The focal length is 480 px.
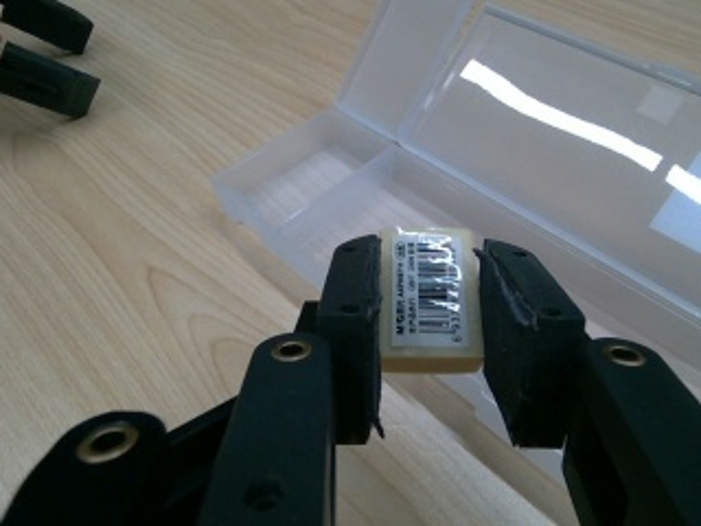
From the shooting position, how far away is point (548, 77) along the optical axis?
0.185 m

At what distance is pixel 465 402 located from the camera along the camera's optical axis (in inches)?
6.21

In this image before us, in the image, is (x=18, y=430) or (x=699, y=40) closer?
(x=18, y=430)

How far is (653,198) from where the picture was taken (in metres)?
0.163

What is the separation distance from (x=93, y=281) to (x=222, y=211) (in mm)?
58

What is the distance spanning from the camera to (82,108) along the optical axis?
0.853ft

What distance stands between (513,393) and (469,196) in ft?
0.442

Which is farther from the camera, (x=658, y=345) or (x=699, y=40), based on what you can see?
(x=699, y=40)

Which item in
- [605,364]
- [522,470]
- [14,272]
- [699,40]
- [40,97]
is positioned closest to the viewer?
[605,364]

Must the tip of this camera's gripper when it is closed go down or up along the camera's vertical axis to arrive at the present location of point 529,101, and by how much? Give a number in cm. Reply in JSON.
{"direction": "up", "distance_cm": 7.2}

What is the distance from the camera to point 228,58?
0.990 ft

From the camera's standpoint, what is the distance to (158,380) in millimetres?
169

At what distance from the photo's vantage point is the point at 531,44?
189 millimetres

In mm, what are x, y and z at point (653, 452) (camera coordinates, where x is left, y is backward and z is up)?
(-35, -51, -22)

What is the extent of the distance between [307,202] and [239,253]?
3.8 centimetres

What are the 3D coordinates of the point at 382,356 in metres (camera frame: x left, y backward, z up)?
(-0.006, -0.093, -0.018)

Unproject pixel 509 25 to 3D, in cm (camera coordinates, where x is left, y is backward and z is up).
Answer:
(-6.7, -19.3, 10.0)

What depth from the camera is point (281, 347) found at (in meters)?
0.074

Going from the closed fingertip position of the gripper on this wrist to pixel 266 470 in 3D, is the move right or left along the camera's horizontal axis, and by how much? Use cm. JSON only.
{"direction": "left", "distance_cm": 2.8}

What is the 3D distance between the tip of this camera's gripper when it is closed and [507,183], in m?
0.101

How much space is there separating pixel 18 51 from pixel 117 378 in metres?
0.163

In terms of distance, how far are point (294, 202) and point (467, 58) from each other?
0.325ft

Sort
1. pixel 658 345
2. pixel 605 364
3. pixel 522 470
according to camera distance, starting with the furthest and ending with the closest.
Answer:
pixel 658 345 > pixel 522 470 > pixel 605 364

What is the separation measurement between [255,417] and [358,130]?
187 millimetres

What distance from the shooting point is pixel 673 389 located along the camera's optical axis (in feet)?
0.199

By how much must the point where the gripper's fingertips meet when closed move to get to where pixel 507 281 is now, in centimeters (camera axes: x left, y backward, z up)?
(-1.0, 2.5, 0.3)
